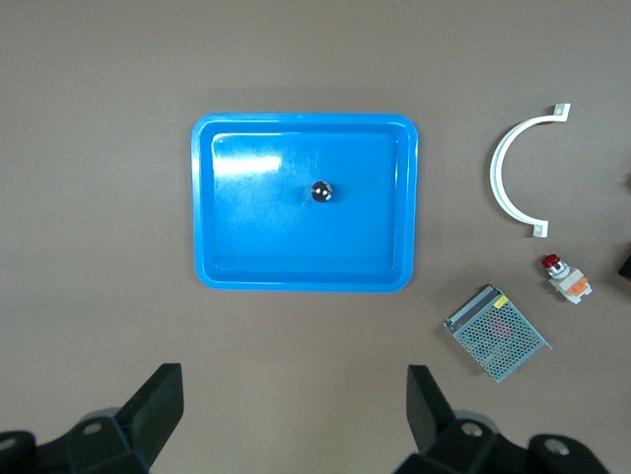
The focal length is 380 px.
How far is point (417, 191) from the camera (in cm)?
59.5
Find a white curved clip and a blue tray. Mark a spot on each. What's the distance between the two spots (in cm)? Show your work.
White curved clip: at (562, 109), depth ≈ 55.0 cm
Blue tray: at (266, 236), depth ≈ 60.9 cm
Difference across the image ≈ 47.4 cm
Depth difference = 60.9 − 55.0 = 5.9 cm
Distance = √(difference across the image² + depth difference²) = √(47.4² + 5.9²) = 47.8 cm
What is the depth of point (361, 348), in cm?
63.3
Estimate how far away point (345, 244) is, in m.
0.609
